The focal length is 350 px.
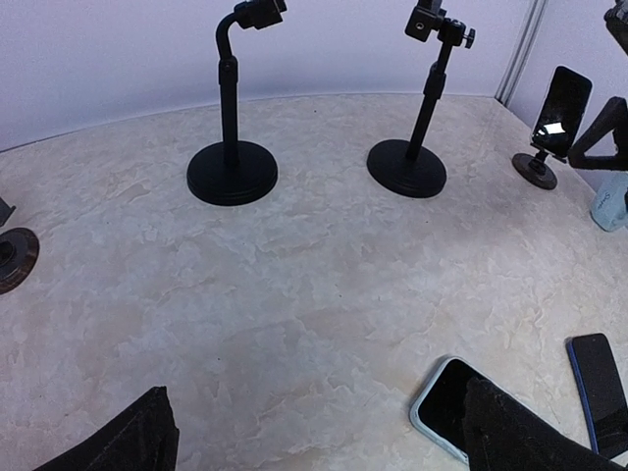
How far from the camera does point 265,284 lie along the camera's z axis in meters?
0.321

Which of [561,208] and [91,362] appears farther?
[561,208]

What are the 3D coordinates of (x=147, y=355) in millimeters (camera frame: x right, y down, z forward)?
(-141, 101, 258)

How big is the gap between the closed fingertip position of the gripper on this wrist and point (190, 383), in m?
0.196

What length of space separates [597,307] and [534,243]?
12.5cm

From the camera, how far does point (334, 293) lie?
0.321 meters

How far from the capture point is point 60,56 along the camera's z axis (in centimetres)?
38.5

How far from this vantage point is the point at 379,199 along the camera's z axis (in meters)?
0.417

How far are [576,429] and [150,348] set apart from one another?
410mm

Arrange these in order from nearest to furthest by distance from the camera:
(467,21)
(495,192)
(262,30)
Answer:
(495,192)
(262,30)
(467,21)

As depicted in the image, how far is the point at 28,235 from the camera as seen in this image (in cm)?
30.9

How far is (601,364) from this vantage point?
274 mm

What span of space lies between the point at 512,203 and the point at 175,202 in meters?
0.456

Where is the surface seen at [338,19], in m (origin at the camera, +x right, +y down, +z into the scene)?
(0.039, -0.373, 0.516)

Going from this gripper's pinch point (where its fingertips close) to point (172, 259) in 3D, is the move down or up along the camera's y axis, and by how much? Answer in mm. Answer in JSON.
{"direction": "up", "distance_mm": 27}

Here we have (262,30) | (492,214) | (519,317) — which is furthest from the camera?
(262,30)

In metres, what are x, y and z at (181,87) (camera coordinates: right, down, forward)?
(-0.225, -0.249, 0.517)

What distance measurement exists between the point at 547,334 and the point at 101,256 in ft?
1.585

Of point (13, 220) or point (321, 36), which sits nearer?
point (13, 220)

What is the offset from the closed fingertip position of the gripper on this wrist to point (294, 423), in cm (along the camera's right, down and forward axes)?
(-1.7, 9.2, 14.5)

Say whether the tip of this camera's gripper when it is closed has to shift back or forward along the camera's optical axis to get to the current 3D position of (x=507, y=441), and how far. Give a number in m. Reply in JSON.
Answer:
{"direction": "back", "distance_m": 0.028}

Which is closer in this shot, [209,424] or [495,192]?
[209,424]

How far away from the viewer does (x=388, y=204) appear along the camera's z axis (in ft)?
1.353

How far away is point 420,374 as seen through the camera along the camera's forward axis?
27.4cm

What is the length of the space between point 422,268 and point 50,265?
1.319 ft

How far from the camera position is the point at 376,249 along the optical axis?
36.3 centimetres

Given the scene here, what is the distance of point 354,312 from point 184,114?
41.0cm
